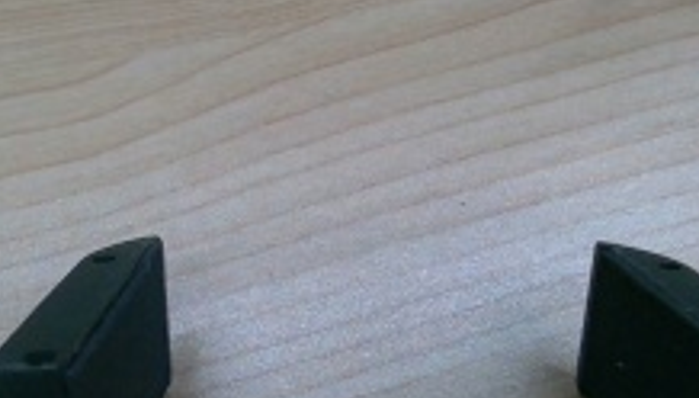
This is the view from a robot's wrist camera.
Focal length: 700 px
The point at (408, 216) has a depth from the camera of 12.5 cm.
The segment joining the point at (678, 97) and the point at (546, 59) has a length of 2.7 cm.
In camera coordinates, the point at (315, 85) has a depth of 14.0 cm.
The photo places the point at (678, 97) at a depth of 14.4 cm.
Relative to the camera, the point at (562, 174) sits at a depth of 13.2 cm.
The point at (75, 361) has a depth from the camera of 6.4 cm.
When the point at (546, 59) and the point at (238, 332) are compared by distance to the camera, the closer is the point at (238, 332).
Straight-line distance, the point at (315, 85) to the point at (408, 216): 3.4 cm.
